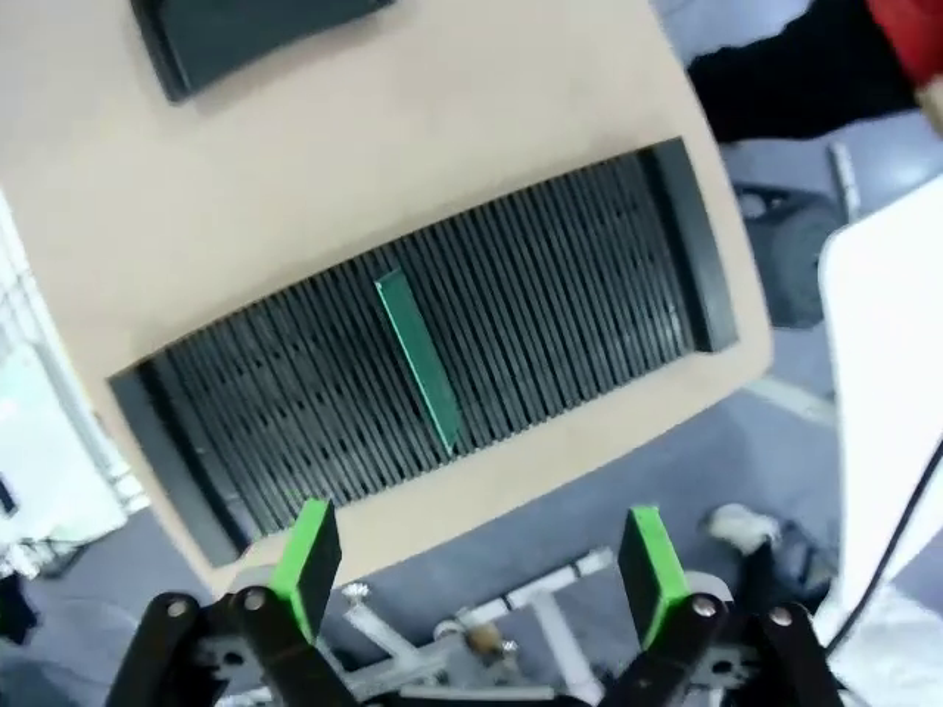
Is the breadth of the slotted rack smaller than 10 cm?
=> no
